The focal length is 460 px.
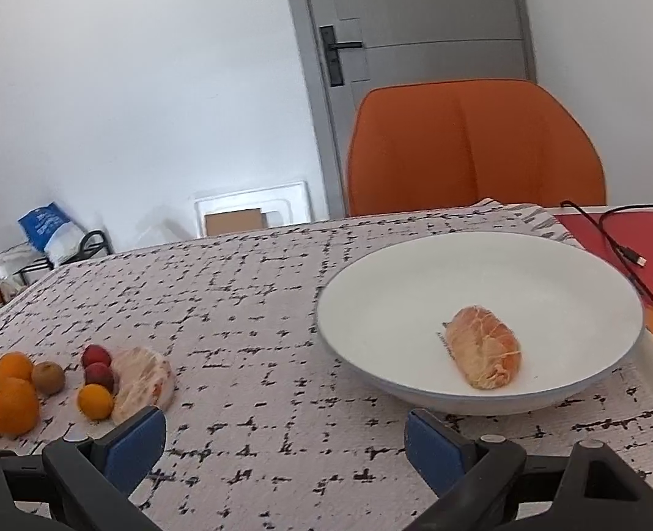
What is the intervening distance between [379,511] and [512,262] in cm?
22.1

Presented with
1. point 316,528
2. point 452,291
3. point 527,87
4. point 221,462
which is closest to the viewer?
point 316,528

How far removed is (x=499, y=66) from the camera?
154.6 centimetres

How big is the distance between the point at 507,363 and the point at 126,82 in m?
1.89

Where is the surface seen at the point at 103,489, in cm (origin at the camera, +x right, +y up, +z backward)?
(-3.7, -3.8, -6.4)

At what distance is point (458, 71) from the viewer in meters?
1.57

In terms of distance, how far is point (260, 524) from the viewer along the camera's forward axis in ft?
0.58

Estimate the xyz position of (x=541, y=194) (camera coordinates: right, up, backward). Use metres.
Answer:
(0.393, 0.135, -0.764)

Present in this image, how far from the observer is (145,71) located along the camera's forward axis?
1648 millimetres

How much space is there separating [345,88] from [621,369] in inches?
62.24

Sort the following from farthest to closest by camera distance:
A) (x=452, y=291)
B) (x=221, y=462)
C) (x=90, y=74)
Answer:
(x=90, y=74)
(x=452, y=291)
(x=221, y=462)

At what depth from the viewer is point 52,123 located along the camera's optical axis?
5.713ft

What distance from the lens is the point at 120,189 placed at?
185.2 cm

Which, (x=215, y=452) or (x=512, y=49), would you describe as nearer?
(x=215, y=452)

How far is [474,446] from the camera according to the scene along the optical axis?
0.09 m

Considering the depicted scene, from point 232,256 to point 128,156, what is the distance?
155.5 centimetres

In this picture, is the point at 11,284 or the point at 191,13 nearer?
the point at 191,13

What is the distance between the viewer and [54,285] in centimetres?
54.0

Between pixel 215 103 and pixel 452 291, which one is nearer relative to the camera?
pixel 452 291

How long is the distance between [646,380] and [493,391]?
9.9cm

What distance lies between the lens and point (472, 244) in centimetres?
34.6

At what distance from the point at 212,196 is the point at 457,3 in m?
1.25

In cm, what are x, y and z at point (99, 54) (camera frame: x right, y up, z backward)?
(-92.7, 92.2, -161.6)
